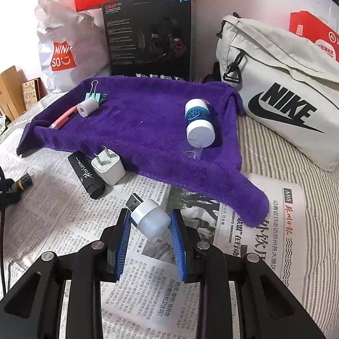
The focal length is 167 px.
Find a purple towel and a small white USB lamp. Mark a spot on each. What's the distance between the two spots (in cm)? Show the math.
Purple towel: pixel (147, 127), depth ≈ 24.5 cm
Small white USB lamp: pixel (150, 218), depth ≈ 10.5 cm
Offset in the image plane ≈ 9.7 cm
Depth offset = 24.5 - 10.5 = 14.0 cm
Straight-line distance = √(offset in the image plane² + depth offset²) = √(9.7² + 14.0²) = 17.0 cm
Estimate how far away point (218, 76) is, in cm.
33.9
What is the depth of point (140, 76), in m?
0.374
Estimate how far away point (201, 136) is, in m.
0.195
